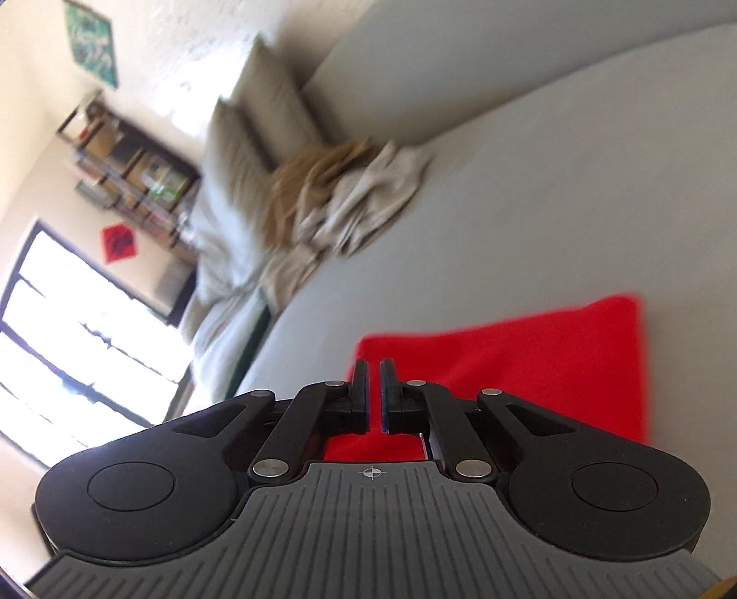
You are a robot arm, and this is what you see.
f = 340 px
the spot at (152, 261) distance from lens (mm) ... 2613
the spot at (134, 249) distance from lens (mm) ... 2531
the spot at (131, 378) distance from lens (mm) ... 2739
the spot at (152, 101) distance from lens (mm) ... 1106
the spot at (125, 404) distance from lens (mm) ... 2704
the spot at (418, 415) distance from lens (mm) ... 89
